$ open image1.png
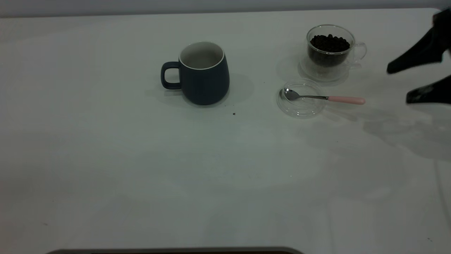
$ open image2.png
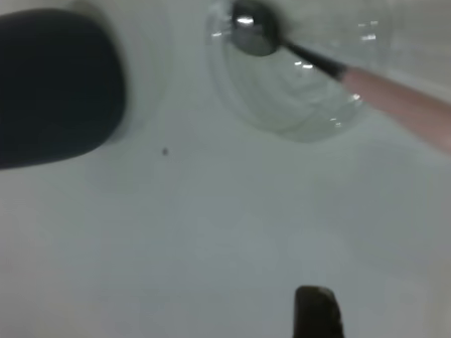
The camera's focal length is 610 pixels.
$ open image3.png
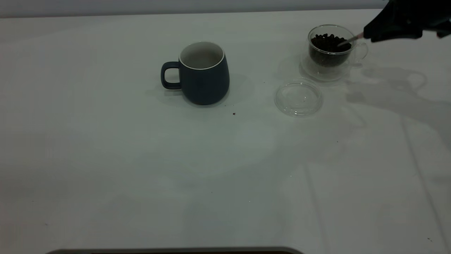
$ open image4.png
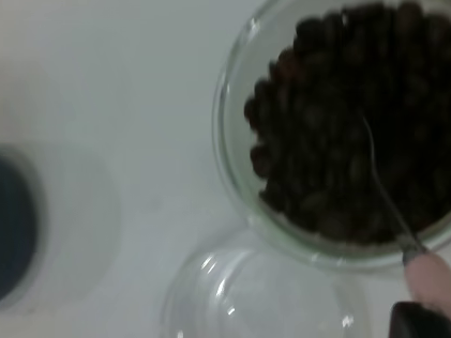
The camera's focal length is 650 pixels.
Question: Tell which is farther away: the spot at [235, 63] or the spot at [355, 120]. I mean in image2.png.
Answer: The spot at [235, 63].

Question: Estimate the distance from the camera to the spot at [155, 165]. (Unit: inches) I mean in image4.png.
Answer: 12.2 inches.

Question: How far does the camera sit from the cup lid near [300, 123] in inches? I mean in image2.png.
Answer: 11.3 inches.

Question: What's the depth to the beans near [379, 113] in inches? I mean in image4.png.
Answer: 7.7 inches.

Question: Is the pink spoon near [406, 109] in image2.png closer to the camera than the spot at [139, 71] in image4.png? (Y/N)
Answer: Y.

